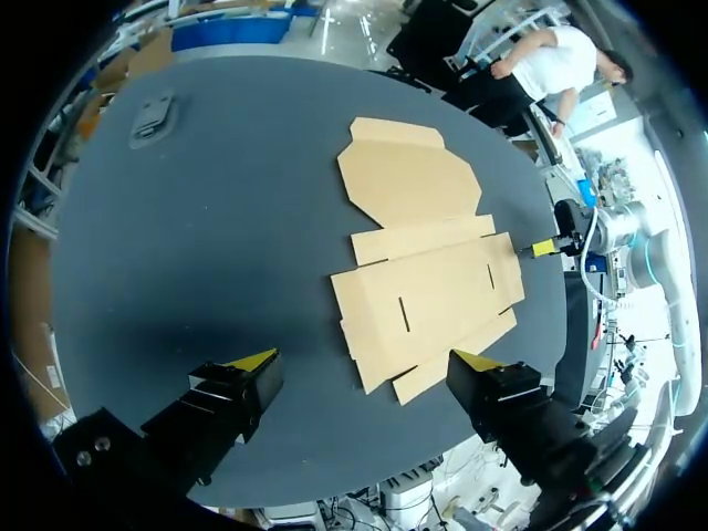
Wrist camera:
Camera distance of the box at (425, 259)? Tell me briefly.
Close to 30.7 centimeters.
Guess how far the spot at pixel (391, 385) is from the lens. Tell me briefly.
Around 26.1 centimeters.
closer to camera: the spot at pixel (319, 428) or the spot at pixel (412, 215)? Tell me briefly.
The spot at pixel (319, 428) is closer to the camera.
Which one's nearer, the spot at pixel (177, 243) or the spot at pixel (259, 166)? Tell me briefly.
The spot at pixel (177, 243), by the look of it.
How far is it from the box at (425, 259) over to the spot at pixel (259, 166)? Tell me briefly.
Looks like 24.3 centimeters.
